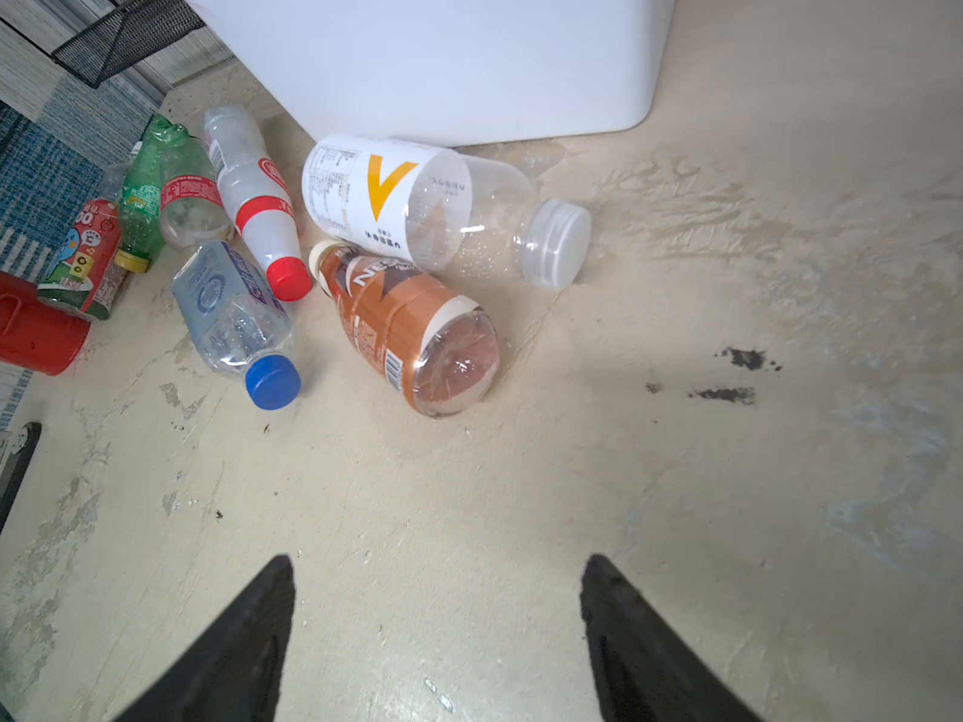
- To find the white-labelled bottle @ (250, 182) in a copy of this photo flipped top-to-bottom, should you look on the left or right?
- Left.
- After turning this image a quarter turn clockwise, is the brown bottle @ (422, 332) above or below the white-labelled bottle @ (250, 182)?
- Below.
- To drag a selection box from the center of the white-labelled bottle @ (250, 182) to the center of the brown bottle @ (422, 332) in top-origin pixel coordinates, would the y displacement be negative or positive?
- Positive.
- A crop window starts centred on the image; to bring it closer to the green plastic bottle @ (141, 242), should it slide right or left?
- Left.
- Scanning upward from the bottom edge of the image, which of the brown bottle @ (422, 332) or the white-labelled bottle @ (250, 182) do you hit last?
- The white-labelled bottle.
